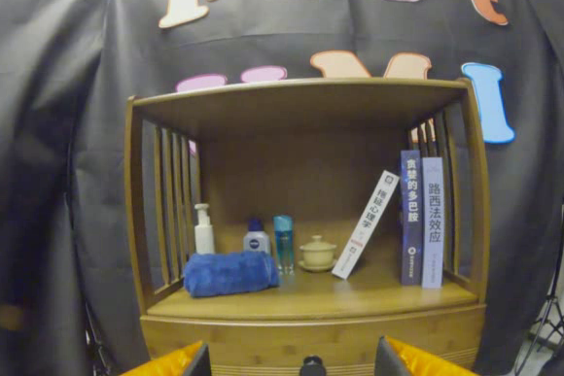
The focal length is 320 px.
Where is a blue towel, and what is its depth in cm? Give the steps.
Pixel: (221, 274)
Edge pixels: (184, 276), (277, 270)
Apparent span = sqrt((277 - 184)**2 + (276 - 270)**2) = 93 px
Actual span ~ 17.2 cm
Distance = focal length * actual span / apparent span = 320 * 17.2 / 93 = 59.2 cm
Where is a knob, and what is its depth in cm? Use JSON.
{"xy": [311, 366], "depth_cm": 41.0}
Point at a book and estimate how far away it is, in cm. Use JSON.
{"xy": [385, 187], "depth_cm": 59.0}
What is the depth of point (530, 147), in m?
0.799
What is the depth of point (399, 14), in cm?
78.5
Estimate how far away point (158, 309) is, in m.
0.466
